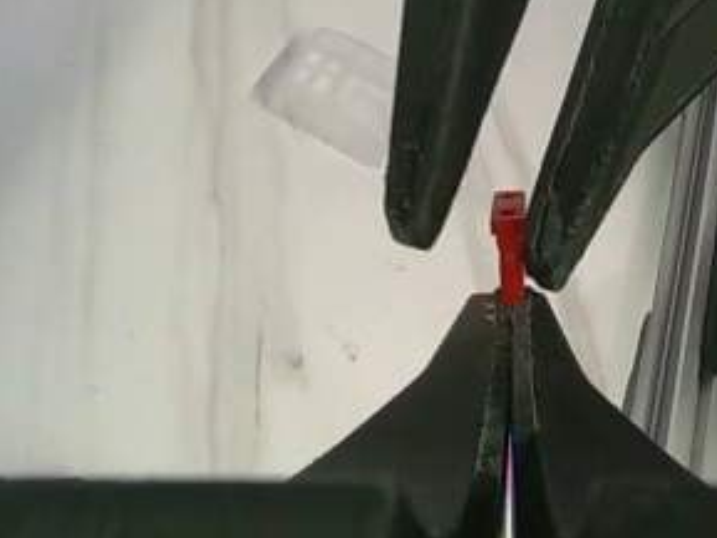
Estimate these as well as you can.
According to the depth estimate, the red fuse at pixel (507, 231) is 13.9 centimeters from the camera.
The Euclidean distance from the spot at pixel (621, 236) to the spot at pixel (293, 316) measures 17.5 centimeters.
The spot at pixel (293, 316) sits 40.4 centimeters from the camera.
